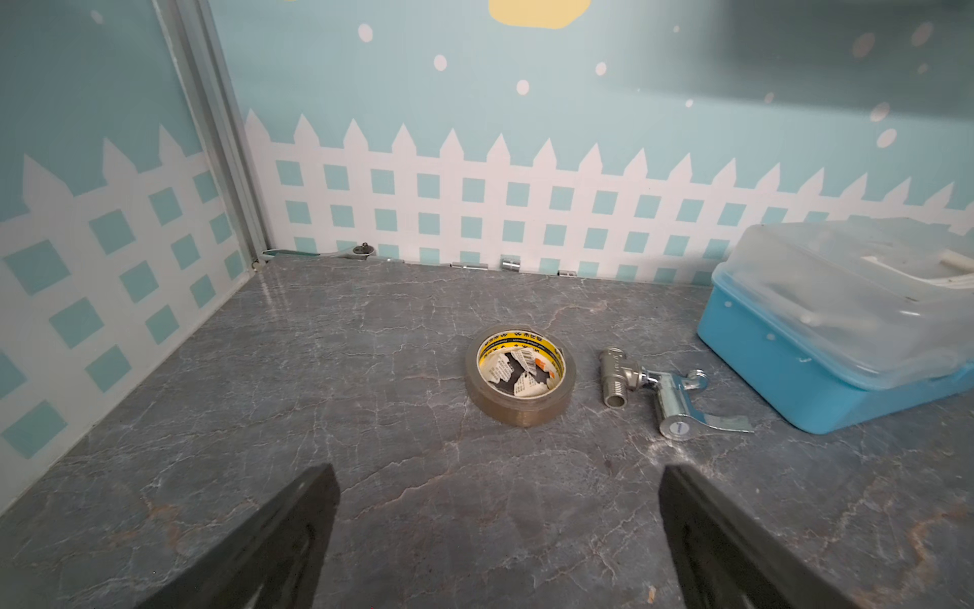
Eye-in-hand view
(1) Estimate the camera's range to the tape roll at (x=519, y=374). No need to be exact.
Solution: Roughly 302 mm.
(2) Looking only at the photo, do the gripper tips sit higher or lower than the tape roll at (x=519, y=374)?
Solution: In the photo, the gripper tips appear lower than the tape roll at (x=519, y=374).
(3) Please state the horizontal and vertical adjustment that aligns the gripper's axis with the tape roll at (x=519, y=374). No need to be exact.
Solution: To line the gripper up with the tape roll at (x=519, y=374) in its own frame, it should move 25 mm to the right and 107 mm down.
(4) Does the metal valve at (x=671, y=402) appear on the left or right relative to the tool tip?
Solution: I'd say right.
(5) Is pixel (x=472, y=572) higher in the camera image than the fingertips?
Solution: No.
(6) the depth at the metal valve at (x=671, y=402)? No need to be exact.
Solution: The depth is 281 mm.
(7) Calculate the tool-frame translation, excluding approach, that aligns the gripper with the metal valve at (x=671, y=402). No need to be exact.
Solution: Go 149 mm to the right and 113 mm down.
